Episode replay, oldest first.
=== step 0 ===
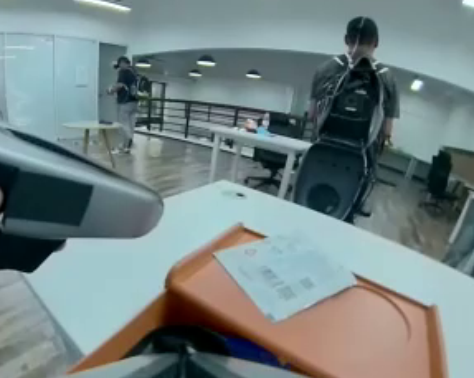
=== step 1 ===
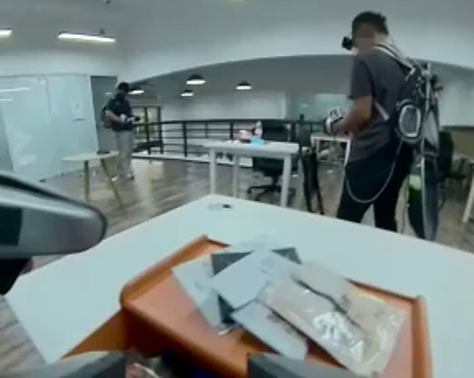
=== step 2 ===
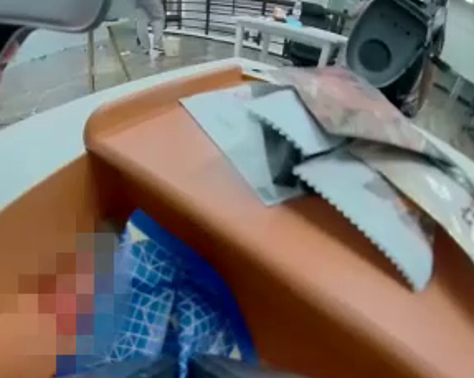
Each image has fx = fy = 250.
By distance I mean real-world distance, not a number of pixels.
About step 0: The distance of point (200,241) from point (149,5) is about 22 ft.
